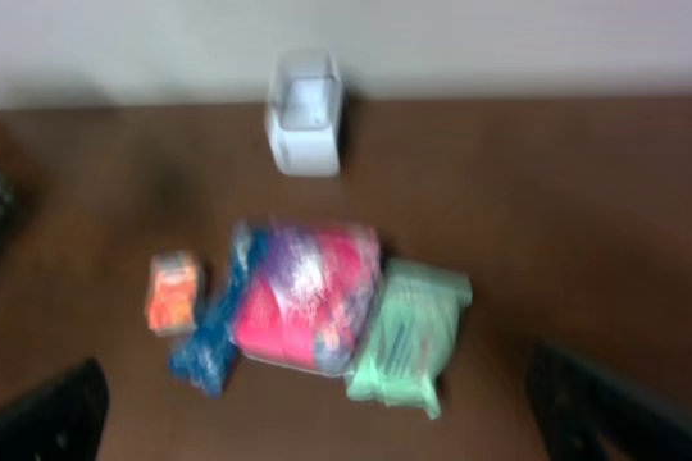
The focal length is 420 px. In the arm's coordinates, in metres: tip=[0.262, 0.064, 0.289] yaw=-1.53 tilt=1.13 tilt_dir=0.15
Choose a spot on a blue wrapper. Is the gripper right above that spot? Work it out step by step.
Blue wrapper: pixel (201, 360)
Where the gripper would land: below the image
Error right in the image ≈ -0.168 m
Error up in the image ≈ 0.124 m
Image right, in the arm's axes = (cos(yaw), sin(yaw)) = (cos(-1.53), sin(-1.53)) = (0.041, -0.999)
Image up, in the arm's axes = (-sin(yaw), cos(yaw)) = (0.999, 0.041)
Move = error right × image right + error up × image up = -0.168 × (0.041, -0.999) + 0.124 × (0.999, 0.041) = (0.117, 0.173) m
Target = tip + move = (0.262, 0.064) + (0.117, 0.173) = (0.379, 0.237) m
Distance to move = √(0.117² + 0.173²) = 0.209 m
Lined up (within 0.02 m)? 0.209 ≥ 0.02, so no
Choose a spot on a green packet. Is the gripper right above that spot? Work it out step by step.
Green packet: pixel (424, 296)
Where the gripper would land: below the image
Error right in the image ≈ 0.051 m
Error up in the image ≈ 0.165 m
Image right, in the arm's axes = (cos(yaw), sin(yaw)) = (cos(-1.53), sin(-1.53)) = (0.041, -0.999)
Image up, in the arm's axes = (-sin(yaw), cos(yaw)) = (0.999, 0.041)
Move = error right × image right + error up × image up = 0.051 × (0.041, -0.999) + 0.165 × (0.999, 0.041) = (0.167, -0.044) m
Target = tip + move = (0.262, 0.064) + (0.167, -0.044) = (0.429, 0.020) m
Distance to move = √(0.167² + (-0.044)²) = 0.173 m
Lined up (within 0.02 m)? 0.173 ≥ 0.02, so no
